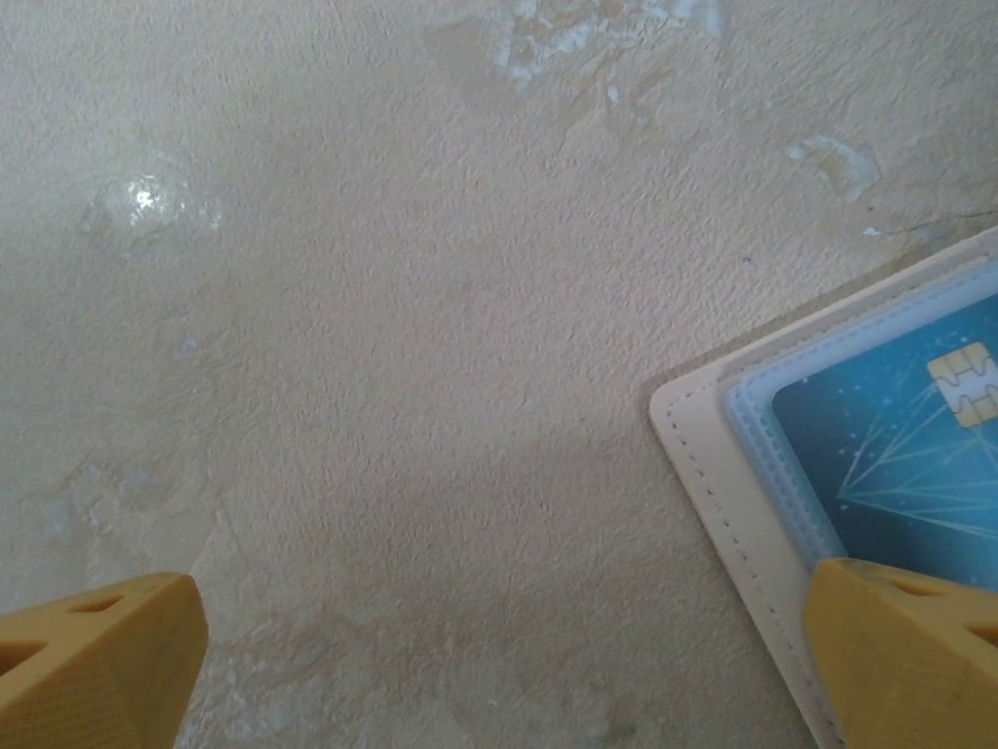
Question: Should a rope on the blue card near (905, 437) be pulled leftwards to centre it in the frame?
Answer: yes

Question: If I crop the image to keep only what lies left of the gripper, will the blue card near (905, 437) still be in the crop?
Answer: no

